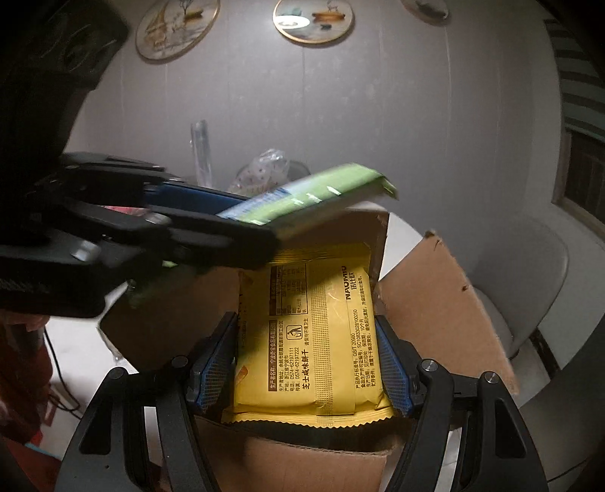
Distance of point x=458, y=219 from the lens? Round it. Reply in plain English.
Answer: The z-distance from the camera to point x=458, y=219 is 124 cm.
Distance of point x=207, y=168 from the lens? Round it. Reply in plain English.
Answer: The z-distance from the camera to point x=207, y=168 is 58 cm.
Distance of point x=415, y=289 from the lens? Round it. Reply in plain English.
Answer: The z-distance from the camera to point x=415, y=289 is 16 cm.
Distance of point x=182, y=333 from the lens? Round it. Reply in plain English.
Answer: The z-distance from the camera to point x=182, y=333 is 14 cm.
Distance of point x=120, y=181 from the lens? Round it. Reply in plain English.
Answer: The z-distance from the camera to point x=120, y=181 is 9 cm.
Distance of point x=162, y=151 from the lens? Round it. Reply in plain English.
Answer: The z-distance from the camera to point x=162, y=151 is 112 cm.
